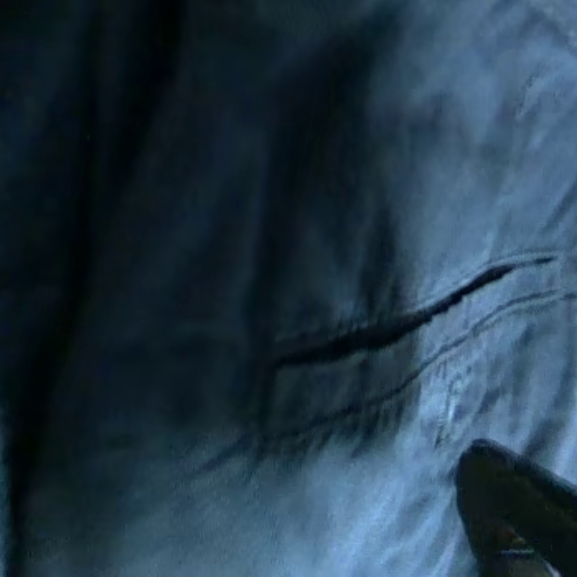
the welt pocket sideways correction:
3 cm right
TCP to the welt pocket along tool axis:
5 cm
